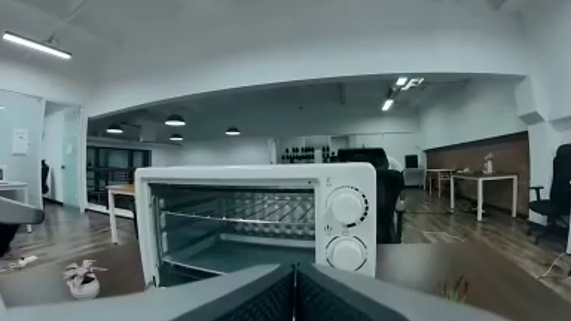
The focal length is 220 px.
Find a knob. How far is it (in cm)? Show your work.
Location: (347, 251)
Endpoints: (327, 254), (366, 254)
Size in the image = 366 - 327 = 39 px
True size ~ 4.9 cm
Distance from the camera = focal length * true size / size in the image = 220 * 4.9 / 39 = 27.6 cm
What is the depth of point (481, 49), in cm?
212.6
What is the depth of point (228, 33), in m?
2.845
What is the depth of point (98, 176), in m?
4.439
